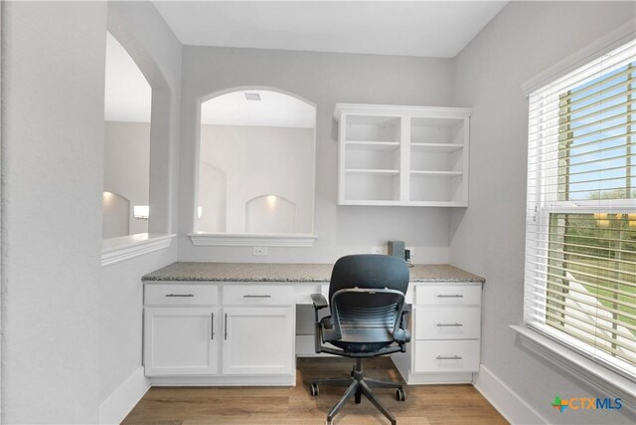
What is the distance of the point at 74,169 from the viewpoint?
0.61 metres

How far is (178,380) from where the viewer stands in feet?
7.41

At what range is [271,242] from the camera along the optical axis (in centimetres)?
276

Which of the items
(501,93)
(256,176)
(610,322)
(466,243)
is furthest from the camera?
(256,176)

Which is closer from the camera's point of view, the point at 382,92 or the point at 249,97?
the point at 382,92

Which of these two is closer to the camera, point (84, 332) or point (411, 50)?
point (84, 332)

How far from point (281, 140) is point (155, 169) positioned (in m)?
3.42

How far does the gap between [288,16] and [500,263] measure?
7.39 ft

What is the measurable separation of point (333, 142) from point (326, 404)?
200cm

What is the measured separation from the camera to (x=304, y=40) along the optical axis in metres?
2.62

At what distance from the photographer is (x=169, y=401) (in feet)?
6.94

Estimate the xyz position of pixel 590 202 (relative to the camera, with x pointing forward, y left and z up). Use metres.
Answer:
(1.53, -1.30, 0.05)

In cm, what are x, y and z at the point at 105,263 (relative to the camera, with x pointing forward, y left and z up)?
(170, 112, -27)

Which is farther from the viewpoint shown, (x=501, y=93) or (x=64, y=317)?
(x=501, y=93)

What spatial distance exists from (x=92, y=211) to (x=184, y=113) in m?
2.29

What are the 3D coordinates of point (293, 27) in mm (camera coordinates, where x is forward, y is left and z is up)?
(2443, 185, 1406)

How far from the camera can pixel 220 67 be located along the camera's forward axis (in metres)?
2.75

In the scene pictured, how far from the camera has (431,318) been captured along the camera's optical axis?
2.27 meters

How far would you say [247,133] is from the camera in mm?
5699

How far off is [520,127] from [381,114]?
0.99 meters

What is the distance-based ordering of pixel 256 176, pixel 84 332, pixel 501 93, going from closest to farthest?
pixel 84 332 → pixel 501 93 → pixel 256 176

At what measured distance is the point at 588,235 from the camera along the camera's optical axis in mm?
1536

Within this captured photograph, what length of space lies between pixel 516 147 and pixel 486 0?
100 centimetres
